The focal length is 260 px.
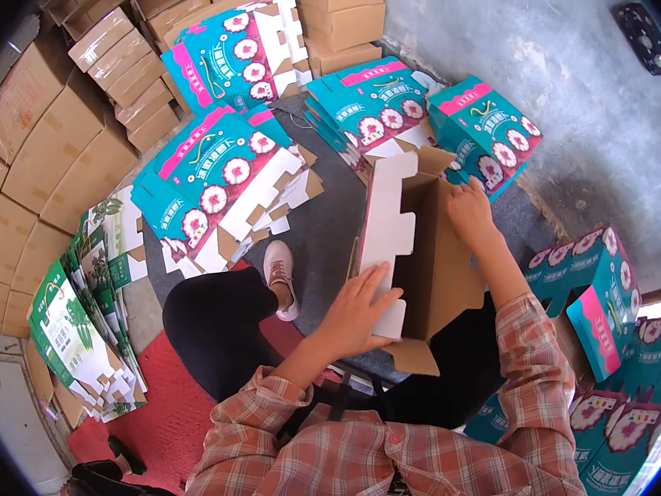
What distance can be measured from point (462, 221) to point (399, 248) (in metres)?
0.108

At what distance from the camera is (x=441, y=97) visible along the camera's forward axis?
68.2 centimetres

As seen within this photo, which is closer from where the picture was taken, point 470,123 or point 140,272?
point 470,123

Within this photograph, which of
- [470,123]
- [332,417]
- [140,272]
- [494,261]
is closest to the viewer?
[494,261]

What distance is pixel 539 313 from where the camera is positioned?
23.8cm

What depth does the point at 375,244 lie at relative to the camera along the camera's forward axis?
1.385 feet

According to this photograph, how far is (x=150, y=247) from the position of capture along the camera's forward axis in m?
0.844

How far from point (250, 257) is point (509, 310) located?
0.760 m

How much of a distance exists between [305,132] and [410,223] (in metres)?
0.761

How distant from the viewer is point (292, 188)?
2.708 feet

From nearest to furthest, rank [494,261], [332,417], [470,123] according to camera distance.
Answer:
[494,261] → [332,417] → [470,123]

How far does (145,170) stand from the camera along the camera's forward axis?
73.6 cm

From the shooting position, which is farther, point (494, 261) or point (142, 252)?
point (142, 252)

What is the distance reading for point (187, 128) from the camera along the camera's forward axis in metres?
0.783

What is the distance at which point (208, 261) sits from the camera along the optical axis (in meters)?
0.735

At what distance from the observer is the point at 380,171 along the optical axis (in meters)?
0.460

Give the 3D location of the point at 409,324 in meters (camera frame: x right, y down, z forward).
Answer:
(0.147, 0.145, 0.448)

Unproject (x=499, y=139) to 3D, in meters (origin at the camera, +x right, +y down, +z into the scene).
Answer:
(0.543, -0.354, 0.634)

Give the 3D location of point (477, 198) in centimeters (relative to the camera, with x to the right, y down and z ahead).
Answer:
(22.8, -7.6, 34.3)

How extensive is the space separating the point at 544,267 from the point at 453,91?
71.6 centimetres

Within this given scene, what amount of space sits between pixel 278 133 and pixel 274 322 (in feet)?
2.140

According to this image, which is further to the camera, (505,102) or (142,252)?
(142,252)

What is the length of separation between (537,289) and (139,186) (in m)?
1.415
